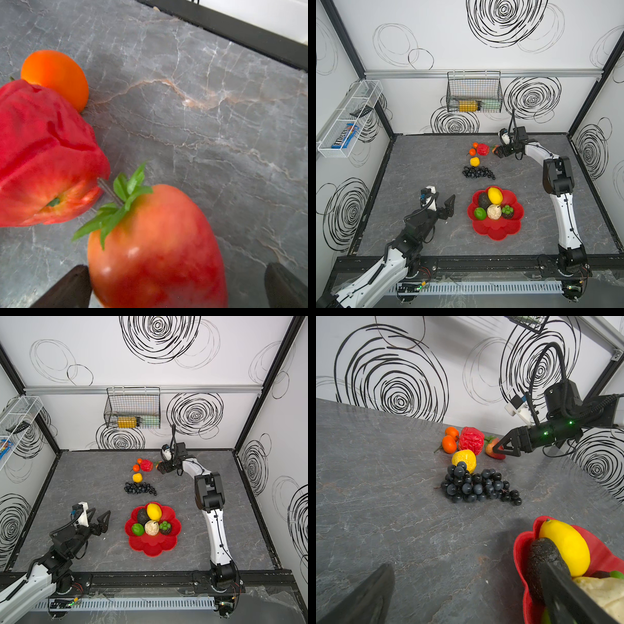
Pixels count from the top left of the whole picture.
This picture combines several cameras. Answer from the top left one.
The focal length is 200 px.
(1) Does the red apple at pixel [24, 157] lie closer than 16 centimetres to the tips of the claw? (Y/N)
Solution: Y
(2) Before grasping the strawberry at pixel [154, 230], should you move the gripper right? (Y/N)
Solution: N
